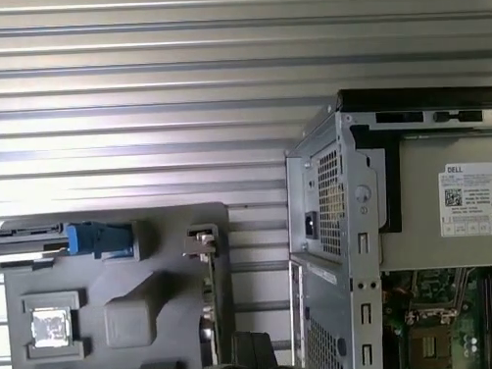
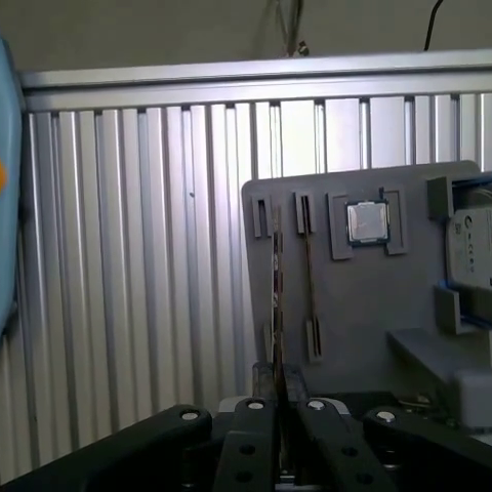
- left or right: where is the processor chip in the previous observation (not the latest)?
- Left
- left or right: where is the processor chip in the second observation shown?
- Right
